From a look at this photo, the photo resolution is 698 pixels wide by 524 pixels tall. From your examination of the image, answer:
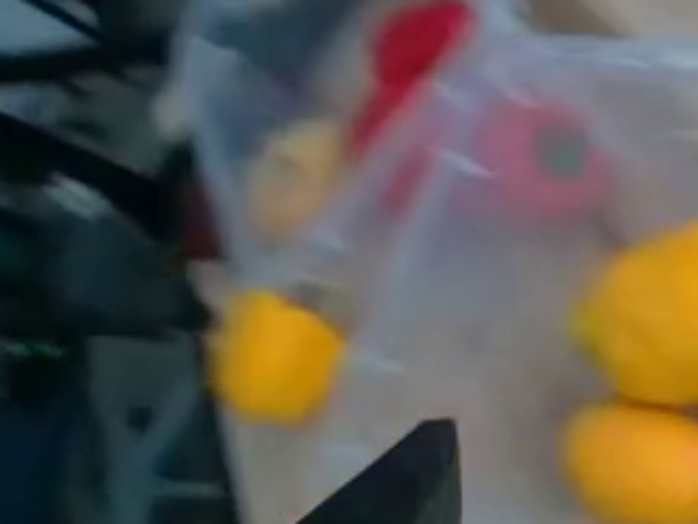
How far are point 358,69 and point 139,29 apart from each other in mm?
177

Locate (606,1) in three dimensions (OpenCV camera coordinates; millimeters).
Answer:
(157, -159, 542)

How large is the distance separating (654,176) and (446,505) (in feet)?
1.367

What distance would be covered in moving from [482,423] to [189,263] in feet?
1.316

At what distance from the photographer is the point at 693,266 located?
34.8 cm

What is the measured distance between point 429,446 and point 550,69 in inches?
10.49

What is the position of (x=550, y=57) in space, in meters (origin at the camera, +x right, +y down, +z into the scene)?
(0.076, -0.076, 0.337)

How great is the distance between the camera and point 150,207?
0.854 metres

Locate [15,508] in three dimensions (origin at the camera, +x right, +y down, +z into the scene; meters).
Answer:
(-0.656, 0.498, 1.959)

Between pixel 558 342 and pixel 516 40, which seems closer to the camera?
pixel 516 40

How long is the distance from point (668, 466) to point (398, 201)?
0.545ft

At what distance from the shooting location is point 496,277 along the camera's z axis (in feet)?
1.750

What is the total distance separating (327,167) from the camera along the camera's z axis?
0.641 meters

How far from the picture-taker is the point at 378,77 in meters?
0.574

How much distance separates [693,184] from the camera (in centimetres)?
44.5

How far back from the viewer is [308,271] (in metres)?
0.429

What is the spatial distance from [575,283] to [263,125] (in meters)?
0.239

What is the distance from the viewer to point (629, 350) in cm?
36.1

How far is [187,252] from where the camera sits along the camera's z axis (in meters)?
0.786
